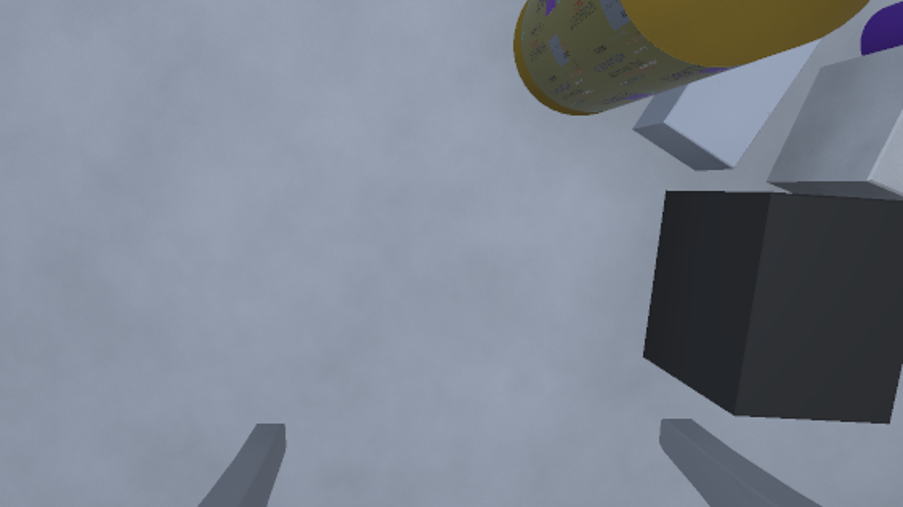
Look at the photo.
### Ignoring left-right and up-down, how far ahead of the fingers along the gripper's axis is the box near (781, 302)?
Around 112 mm

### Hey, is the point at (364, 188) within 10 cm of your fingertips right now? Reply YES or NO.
NO

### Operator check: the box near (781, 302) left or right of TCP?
Right

